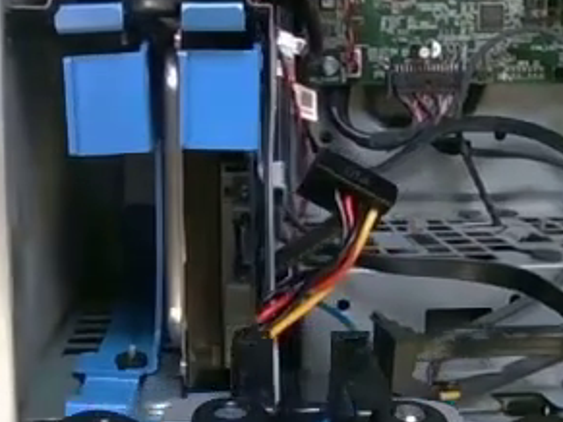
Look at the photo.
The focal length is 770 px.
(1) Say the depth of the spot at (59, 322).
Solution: It's 0.273 m away.
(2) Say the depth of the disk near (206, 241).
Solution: It's 0.210 m away.
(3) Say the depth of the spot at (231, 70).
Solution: It's 0.198 m away.
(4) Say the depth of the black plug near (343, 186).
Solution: It's 0.201 m away.
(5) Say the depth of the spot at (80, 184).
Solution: It's 0.291 m away.
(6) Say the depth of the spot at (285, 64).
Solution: It's 0.284 m away.
